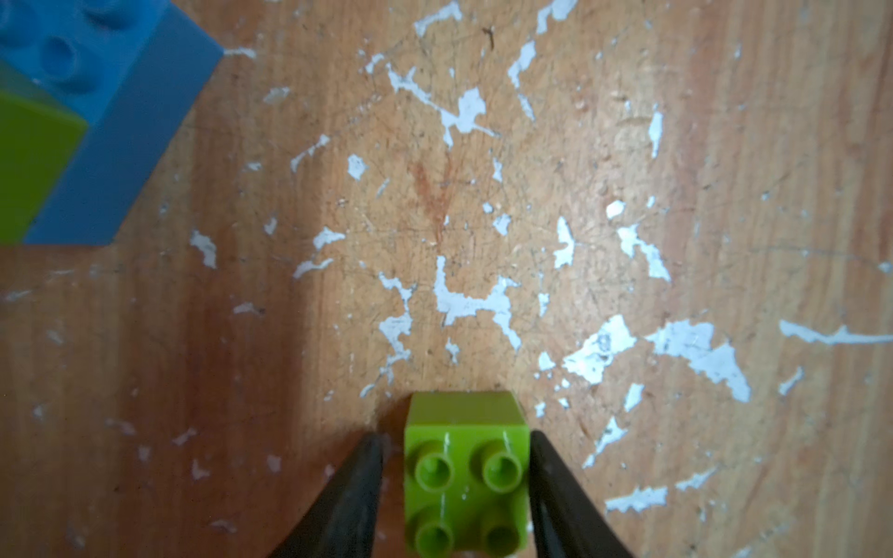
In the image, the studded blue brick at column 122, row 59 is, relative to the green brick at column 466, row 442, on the left.
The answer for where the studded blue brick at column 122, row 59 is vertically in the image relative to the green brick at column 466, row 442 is up.
